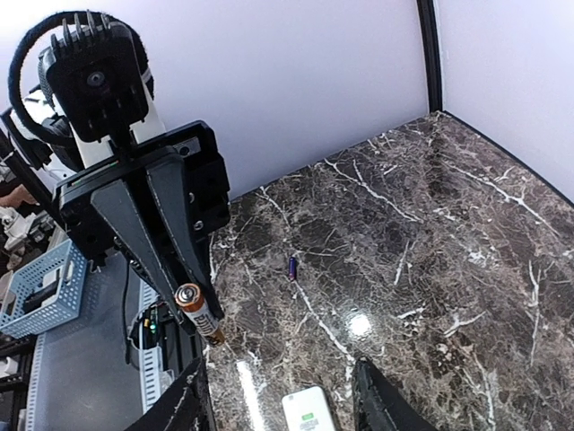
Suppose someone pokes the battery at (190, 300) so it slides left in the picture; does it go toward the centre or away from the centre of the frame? away from the centre
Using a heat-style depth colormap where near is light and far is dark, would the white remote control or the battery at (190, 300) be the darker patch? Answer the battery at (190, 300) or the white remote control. the white remote control
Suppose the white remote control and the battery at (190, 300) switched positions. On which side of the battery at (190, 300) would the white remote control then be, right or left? left
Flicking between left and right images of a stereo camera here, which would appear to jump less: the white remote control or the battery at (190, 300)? the white remote control
